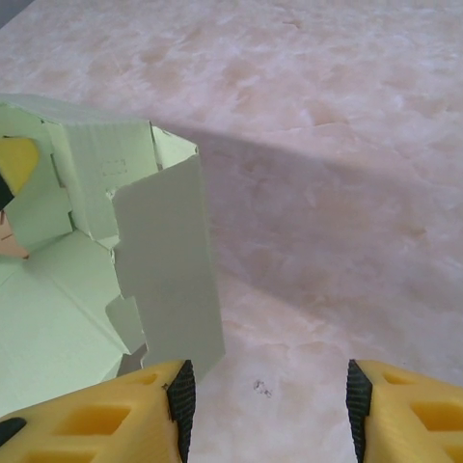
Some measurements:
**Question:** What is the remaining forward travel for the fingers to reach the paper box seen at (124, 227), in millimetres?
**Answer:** 78 millimetres

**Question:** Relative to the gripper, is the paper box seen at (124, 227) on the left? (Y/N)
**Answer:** Y

